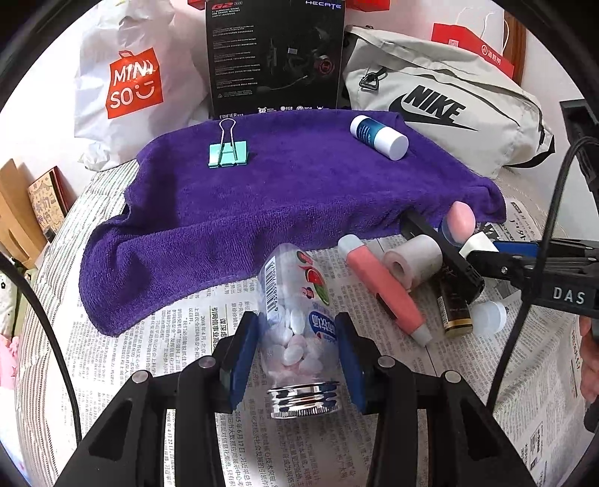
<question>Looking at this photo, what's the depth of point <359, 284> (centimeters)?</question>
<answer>Roughly 14.3 cm from the viewpoint.</answer>
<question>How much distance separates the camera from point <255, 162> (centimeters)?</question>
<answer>Depth: 22.5 cm.</answer>
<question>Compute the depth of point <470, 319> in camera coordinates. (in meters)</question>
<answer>Roughly 0.113 m from the viewpoint.</answer>
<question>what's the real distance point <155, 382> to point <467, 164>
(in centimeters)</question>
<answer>Looks like 43.6 cm.</answer>
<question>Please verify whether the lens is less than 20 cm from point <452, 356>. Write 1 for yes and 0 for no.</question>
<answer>1</answer>
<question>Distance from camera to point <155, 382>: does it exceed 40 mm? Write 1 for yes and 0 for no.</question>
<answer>1</answer>
